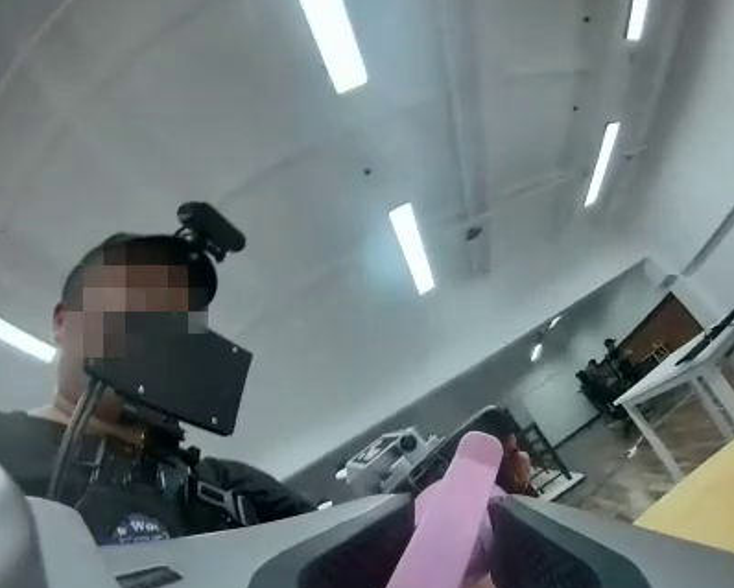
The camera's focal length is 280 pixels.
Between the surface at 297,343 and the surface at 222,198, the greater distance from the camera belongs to the surface at 297,343.
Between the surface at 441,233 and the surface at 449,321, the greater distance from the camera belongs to the surface at 449,321.
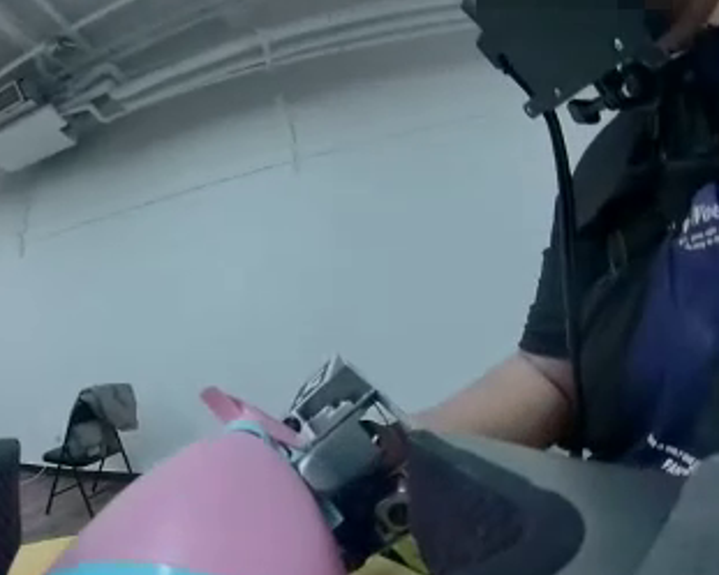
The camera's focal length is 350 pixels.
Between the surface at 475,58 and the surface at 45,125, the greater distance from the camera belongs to the surface at 475,58.
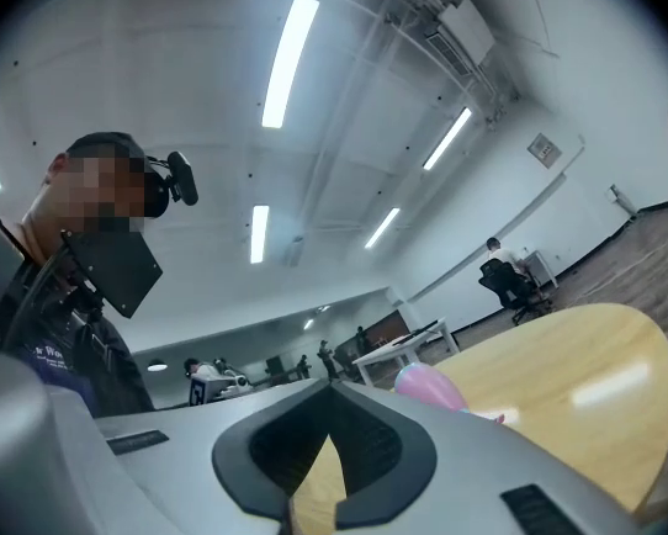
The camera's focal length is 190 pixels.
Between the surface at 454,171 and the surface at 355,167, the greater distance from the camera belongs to the surface at 454,171.
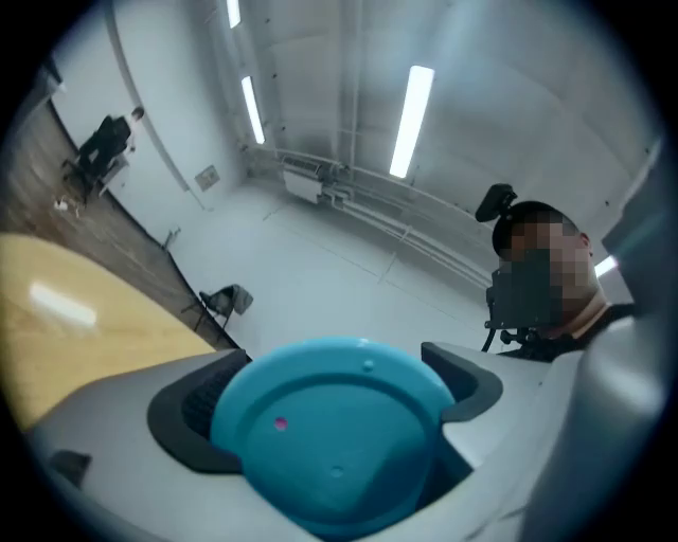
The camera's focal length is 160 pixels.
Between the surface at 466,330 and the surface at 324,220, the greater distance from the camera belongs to the surface at 324,220.
